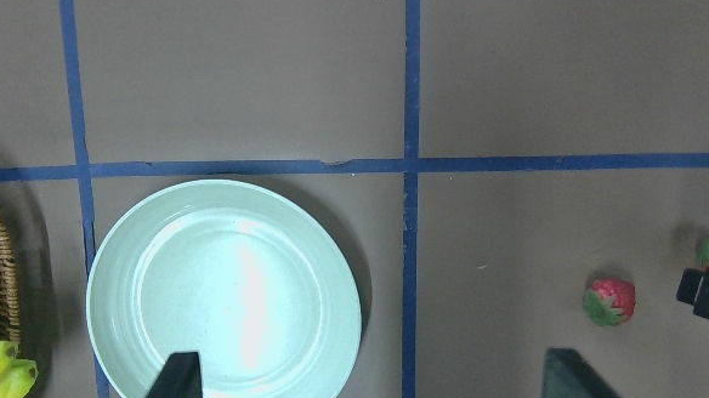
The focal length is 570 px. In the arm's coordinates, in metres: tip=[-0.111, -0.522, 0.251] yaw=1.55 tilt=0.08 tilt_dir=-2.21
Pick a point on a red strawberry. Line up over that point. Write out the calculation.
Red strawberry: at (610, 297)
Going straight down, the gripper lands at: (377, 224)
Error right in the image ≈ 0.154 m
Error up in the image ≈ -0.046 m
Image right, in the arm's axes = (cos(yaw), sin(yaw)) = (cos(1.55), sin(1.55)) = (0.021, 1.000)
Image up, in the arm's axes = (-sin(yaw), cos(yaw)) = (-1.000, 0.021)
Move = error right × image right + error up × image up = 0.154 × (0.021, 1.000) + (-0.046) × (-1.000, 0.021) = (0.049, 0.153) m
New position = tip + move = (-0.111, -0.522) + (0.049, 0.153) = (-0.062, -0.369) m
Distance to move = √(0.049² + 0.153²) = 0.161 m
Lined up already (within 0.02 m)? 0.161 ≥ 0.02, so no
